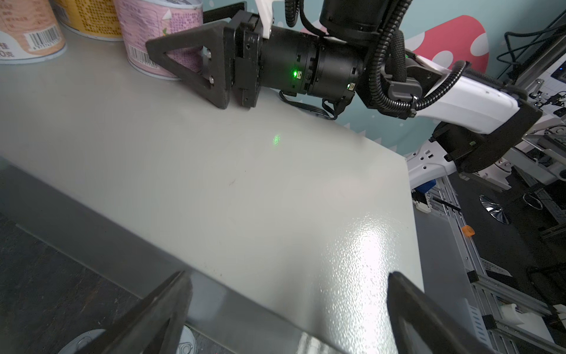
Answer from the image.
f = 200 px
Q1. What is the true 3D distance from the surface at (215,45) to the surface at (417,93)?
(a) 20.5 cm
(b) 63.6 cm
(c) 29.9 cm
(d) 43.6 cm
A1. (a)

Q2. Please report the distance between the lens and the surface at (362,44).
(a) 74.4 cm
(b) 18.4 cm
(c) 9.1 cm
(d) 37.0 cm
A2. (b)

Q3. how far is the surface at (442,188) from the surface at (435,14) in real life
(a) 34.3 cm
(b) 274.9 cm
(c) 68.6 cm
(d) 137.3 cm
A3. (c)

